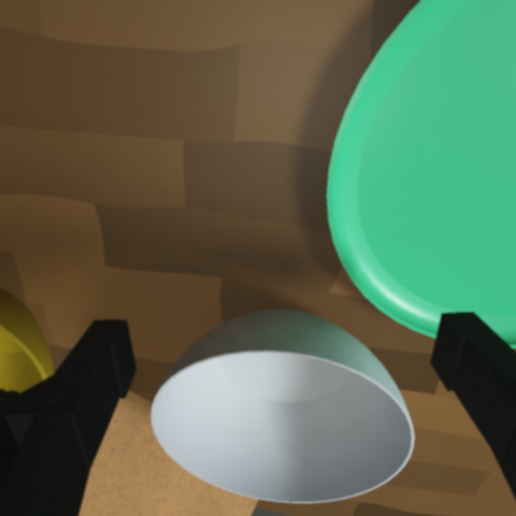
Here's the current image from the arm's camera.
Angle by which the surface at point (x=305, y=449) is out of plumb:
25°
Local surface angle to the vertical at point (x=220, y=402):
35°
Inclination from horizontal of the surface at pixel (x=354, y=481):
84°
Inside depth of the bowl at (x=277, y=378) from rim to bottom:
0.047m
